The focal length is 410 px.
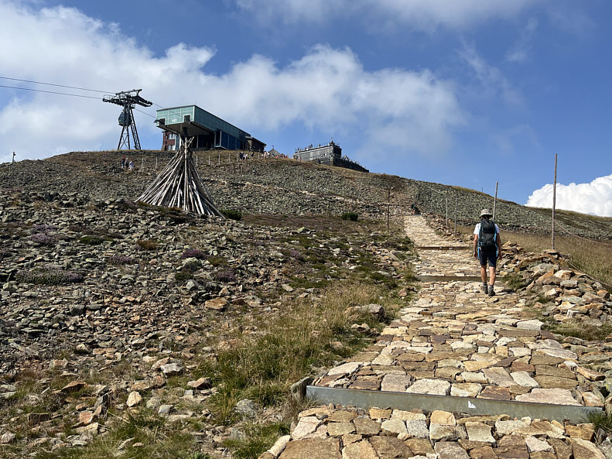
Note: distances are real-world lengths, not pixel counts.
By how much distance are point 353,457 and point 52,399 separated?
4236mm

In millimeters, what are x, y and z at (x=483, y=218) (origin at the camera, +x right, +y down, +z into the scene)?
(4526, -276, 10311)

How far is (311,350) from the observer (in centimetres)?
620

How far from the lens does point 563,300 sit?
26.2 ft

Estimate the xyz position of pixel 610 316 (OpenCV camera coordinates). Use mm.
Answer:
(5235, 1501, 6899)

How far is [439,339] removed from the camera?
6.60 meters

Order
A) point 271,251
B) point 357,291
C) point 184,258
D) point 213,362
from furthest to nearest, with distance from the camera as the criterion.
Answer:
point 271,251
point 184,258
point 357,291
point 213,362

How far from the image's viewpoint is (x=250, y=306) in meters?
9.53

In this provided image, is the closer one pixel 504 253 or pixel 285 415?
pixel 285 415

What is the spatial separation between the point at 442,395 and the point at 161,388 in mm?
3798

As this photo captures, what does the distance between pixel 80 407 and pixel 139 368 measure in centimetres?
121

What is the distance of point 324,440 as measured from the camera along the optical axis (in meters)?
3.93

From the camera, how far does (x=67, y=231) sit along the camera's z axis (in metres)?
13.3

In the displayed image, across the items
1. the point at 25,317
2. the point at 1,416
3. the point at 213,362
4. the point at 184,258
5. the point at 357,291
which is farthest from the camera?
the point at 184,258

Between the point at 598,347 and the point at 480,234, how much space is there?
494 cm

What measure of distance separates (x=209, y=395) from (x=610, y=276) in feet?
34.9

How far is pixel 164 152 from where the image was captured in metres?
68.9

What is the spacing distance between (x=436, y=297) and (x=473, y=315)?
75.3 inches

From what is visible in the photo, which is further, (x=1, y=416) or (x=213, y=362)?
(x=213, y=362)

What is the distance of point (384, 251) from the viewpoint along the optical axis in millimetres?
17872

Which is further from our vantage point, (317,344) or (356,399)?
(317,344)

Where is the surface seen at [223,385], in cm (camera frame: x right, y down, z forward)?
(-112, 214, 558)

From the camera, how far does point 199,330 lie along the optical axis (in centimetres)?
806
